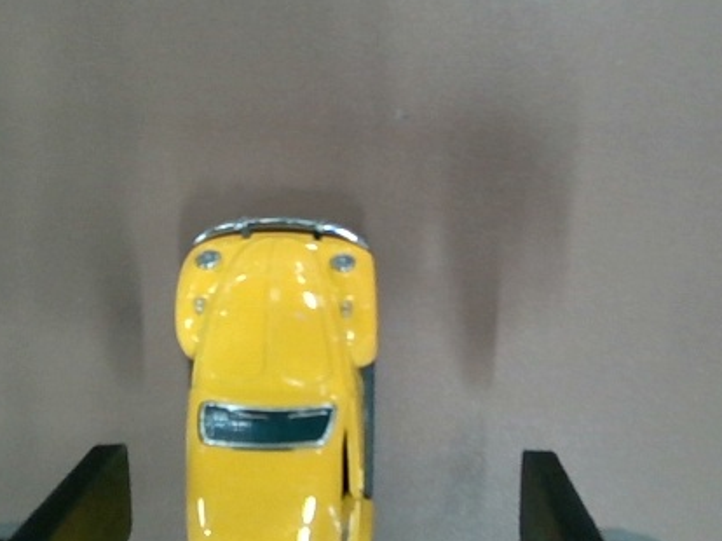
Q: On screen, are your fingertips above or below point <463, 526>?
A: above
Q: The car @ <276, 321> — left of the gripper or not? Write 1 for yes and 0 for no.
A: 1
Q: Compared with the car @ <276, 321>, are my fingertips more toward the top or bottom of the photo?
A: bottom
